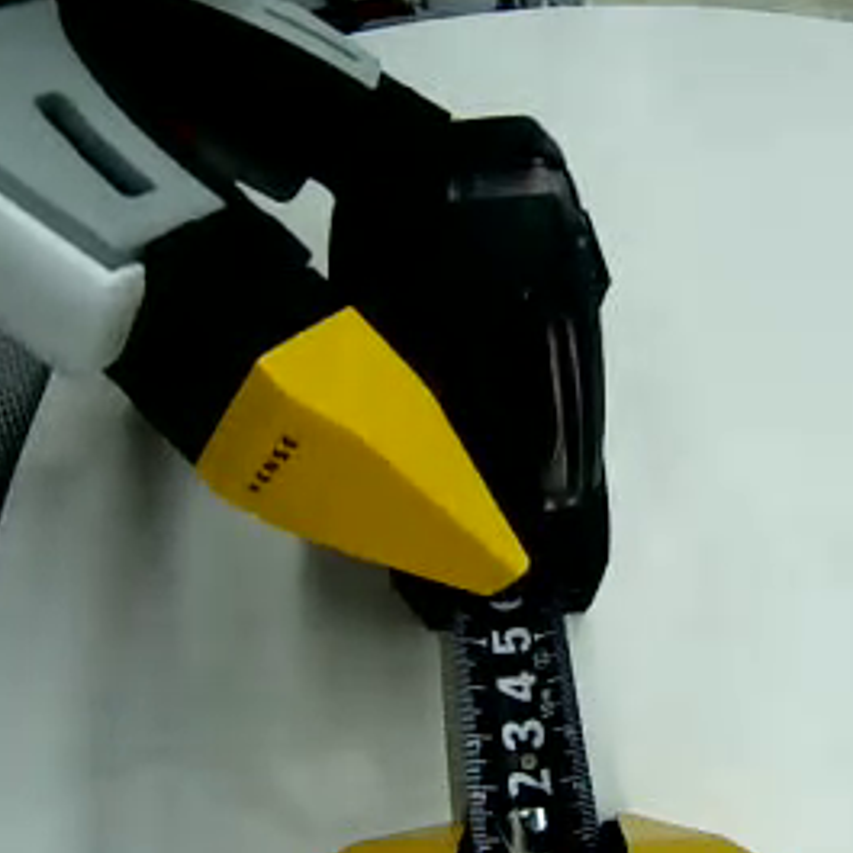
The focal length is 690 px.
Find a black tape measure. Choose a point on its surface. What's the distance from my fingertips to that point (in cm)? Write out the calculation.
Where the fingertips would meet: at (540, 817), depth ≈ 12.5 cm
Black tape measure: at (510, 693), depth ≈ 12.4 cm
Ahead = object depth − fingertip depth = 12.4 − 12.5 = -0.1 cm
Right of the fingertips ≈ -0.6 cm
Down from the fingertips ≈ -2.7 cm
Distance = √(ahead² + right² + down²) = √((-0.1)² + (-0.6)² + (-2.7)²) = 2.8 cm
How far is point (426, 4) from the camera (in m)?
0.786
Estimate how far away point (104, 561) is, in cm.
16.2
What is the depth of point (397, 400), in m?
0.093
